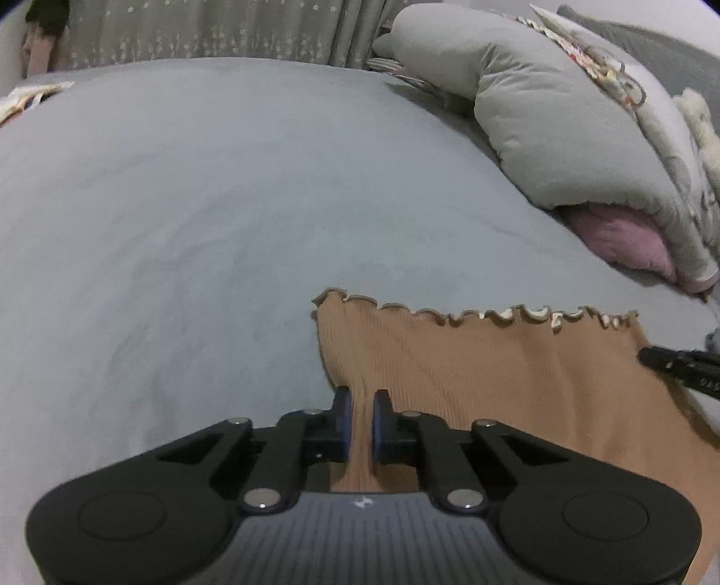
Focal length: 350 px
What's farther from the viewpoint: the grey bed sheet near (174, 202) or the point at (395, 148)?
point at (395, 148)
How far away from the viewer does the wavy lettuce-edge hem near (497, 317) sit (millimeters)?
221
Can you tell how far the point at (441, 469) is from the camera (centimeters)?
6.8
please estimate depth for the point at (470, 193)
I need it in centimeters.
41.5
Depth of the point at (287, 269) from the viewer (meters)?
0.225
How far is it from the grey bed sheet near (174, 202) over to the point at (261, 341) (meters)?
0.161
